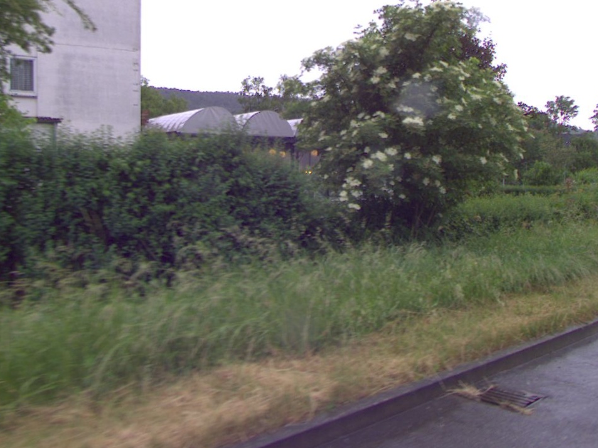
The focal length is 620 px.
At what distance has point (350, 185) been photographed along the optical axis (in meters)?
9.48

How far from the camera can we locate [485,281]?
749 centimetres

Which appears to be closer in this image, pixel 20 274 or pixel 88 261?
pixel 20 274

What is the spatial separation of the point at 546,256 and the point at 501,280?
96.0 inches

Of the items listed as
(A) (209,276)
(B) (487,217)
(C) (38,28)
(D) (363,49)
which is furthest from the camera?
(B) (487,217)

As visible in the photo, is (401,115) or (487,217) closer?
(401,115)

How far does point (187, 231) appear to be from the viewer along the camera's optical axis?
756cm

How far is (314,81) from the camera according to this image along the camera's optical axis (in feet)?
36.3

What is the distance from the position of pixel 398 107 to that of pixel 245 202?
2971mm

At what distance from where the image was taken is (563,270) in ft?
28.3

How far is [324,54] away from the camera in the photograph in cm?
1056

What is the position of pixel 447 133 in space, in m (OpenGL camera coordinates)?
(2.37, 1.42, -10.20)

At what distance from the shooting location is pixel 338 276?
7.05 meters

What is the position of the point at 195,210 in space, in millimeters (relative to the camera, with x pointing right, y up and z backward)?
(-1264, 154, -7498)

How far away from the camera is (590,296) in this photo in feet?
25.8

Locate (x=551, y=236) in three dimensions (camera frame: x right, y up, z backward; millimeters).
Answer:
(4747, -203, -12287)

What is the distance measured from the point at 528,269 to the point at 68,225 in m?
5.67

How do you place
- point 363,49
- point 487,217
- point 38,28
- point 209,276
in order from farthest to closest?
point 487,217
point 363,49
point 209,276
point 38,28

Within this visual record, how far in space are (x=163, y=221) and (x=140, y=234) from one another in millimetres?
340

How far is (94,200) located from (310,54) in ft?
16.0

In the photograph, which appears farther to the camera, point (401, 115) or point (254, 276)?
point (401, 115)

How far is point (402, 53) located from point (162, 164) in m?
4.95

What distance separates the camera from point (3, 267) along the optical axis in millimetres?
6279
